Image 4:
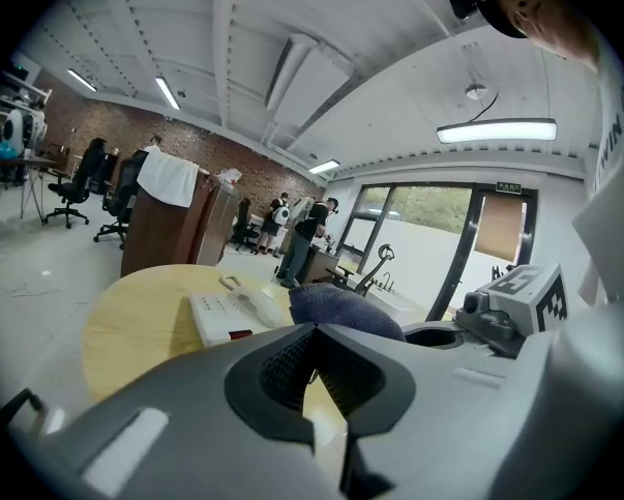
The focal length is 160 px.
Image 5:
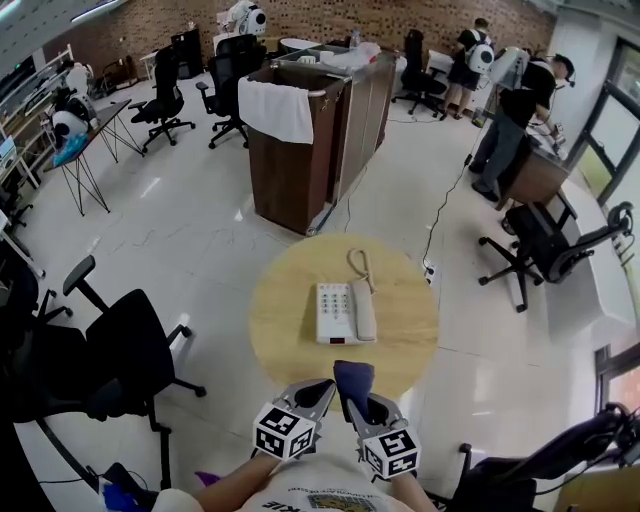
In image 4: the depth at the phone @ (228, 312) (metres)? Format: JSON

{"estimate_m": 0.27}

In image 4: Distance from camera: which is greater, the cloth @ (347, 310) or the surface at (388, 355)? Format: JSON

{"estimate": "cloth @ (347, 310)"}

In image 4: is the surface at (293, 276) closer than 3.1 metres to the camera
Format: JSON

{"estimate": true}

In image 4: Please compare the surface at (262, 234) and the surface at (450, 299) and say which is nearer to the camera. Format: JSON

{"estimate": "surface at (450, 299)"}

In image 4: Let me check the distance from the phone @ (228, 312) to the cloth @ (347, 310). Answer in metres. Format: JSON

{"estimate_m": 0.25}

